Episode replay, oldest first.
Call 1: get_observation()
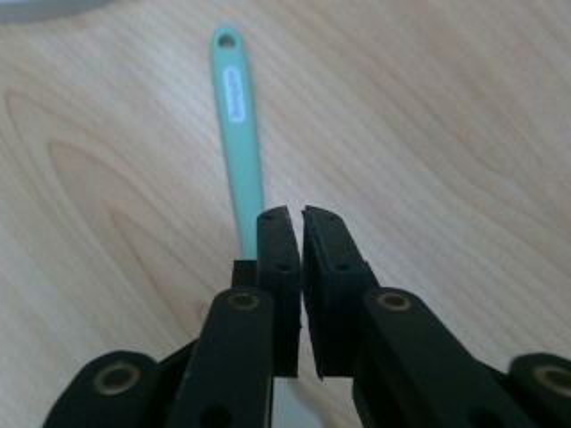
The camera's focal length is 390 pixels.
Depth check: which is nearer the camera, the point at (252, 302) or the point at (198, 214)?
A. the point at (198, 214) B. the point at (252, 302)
B
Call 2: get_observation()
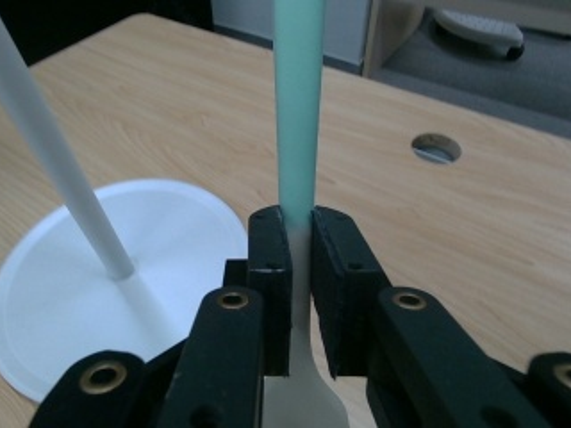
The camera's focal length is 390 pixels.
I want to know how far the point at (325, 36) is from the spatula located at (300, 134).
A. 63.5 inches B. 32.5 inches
A
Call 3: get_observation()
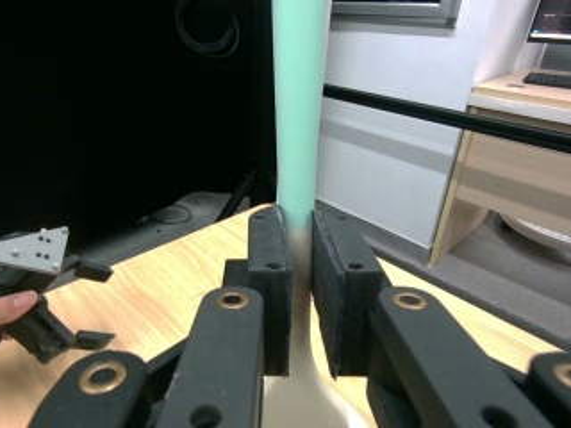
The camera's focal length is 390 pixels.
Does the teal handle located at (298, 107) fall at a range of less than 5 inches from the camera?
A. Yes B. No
A
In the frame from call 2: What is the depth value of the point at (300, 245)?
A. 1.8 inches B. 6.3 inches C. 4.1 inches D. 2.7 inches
C
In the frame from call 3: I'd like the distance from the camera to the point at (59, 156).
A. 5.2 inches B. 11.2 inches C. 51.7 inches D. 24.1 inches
C
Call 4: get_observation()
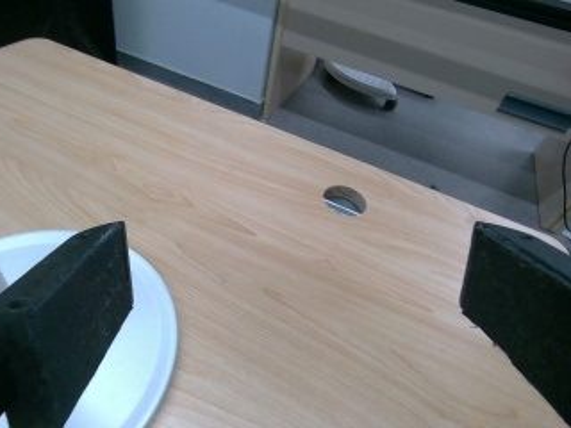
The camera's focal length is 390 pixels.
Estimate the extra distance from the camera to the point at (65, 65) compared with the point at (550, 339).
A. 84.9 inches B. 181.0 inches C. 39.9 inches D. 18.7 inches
D
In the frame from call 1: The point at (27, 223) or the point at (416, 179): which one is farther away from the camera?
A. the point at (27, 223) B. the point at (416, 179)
B
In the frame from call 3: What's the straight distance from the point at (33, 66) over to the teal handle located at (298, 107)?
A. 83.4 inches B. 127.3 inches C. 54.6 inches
C
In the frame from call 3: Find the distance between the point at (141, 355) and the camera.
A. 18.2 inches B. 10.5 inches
A
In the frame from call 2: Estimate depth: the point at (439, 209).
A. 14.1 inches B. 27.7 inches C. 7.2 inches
A
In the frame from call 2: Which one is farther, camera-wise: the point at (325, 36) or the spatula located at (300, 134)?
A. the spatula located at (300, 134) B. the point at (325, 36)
B
